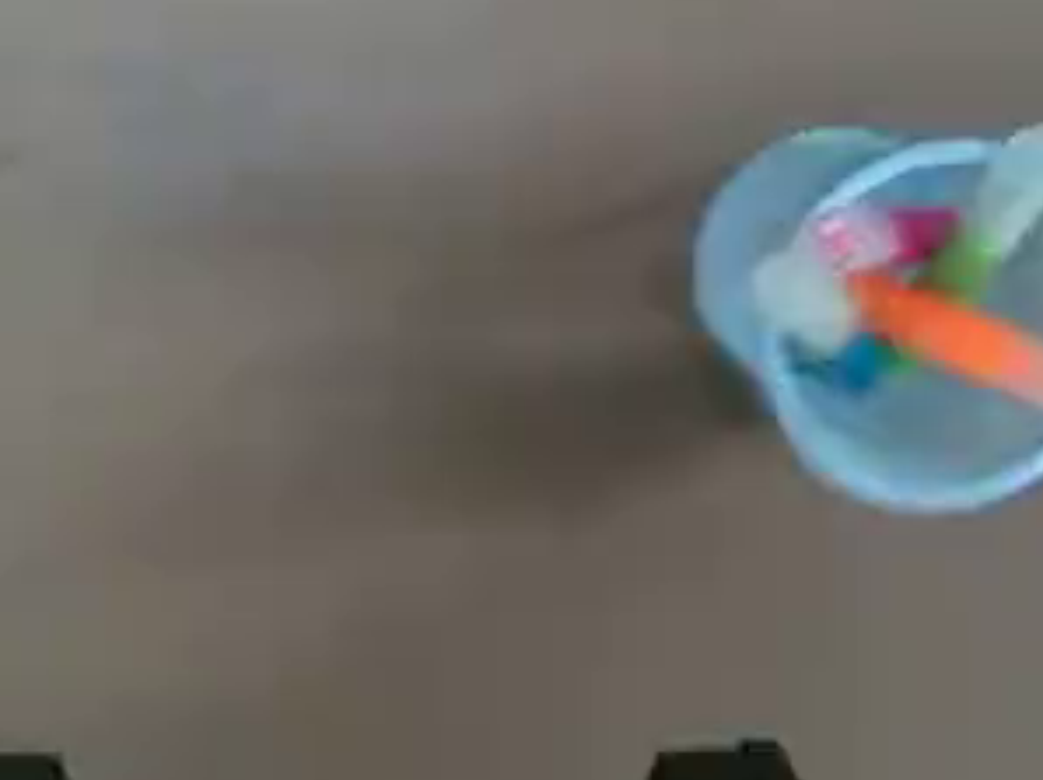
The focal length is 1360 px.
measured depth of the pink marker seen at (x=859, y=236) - 31.7 cm
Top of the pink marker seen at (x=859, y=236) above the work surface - 9.5 cm
